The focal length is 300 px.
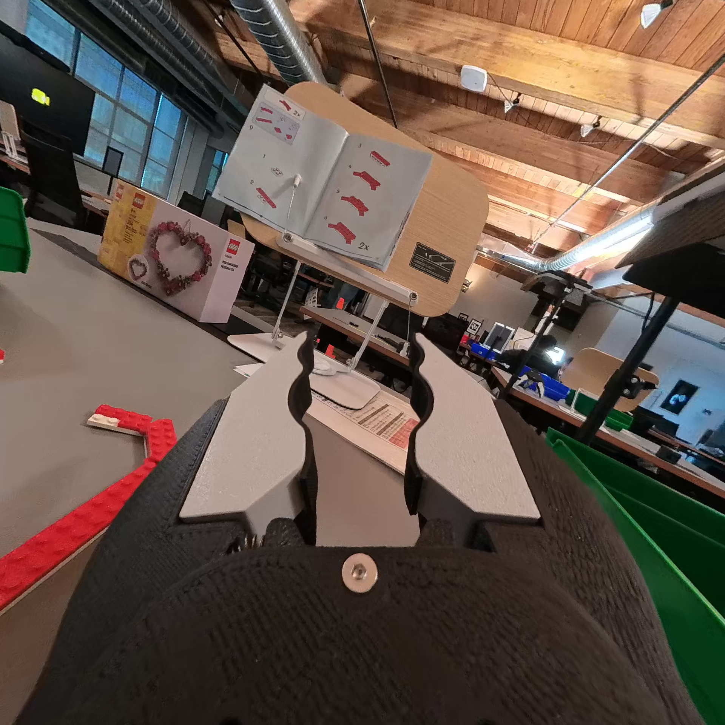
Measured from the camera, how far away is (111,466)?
17.9cm

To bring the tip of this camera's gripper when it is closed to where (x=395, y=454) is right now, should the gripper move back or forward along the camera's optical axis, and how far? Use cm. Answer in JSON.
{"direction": "forward", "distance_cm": 18.0}

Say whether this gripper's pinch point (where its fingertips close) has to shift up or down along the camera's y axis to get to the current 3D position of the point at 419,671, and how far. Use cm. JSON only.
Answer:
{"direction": "down", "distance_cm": 5.5}

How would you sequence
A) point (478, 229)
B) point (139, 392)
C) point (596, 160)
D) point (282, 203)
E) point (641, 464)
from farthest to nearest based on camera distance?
point (596, 160)
point (641, 464)
point (478, 229)
point (282, 203)
point (139, 392)

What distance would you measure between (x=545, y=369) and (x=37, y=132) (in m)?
4.214

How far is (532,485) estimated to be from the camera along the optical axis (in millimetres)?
68

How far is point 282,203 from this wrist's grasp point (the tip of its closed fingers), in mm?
346

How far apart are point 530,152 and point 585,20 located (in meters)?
1.440

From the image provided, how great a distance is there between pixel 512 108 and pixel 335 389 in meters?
4.713

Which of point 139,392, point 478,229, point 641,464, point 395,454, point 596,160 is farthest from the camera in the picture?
point 596,160

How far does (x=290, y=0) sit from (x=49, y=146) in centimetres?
310.9

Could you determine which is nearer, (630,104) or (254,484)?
(254,484)

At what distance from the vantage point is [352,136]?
0.424 meters

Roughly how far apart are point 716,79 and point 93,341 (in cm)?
420.7

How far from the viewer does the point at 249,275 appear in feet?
15.928

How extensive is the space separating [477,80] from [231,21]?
3.740 meters

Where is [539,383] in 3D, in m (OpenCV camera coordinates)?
(0.948, 0.112, 1.627)

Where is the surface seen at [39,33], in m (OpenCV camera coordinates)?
(-4.704, -4.792, 4.424)

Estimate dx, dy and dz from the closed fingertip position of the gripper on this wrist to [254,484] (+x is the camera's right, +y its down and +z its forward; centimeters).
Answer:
(-2.4, 4.1, -8.5)

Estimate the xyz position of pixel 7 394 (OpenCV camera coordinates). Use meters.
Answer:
(-0.228, 0.020, 0.195)

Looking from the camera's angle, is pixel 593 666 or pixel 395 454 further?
pixel 395 454

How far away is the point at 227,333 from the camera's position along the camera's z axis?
1.541 ft

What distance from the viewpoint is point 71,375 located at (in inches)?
9.26

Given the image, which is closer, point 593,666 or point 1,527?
point 593,666

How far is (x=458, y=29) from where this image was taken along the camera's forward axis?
2.757 metres

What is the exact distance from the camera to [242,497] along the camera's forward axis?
0.066m

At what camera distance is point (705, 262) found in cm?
40.3
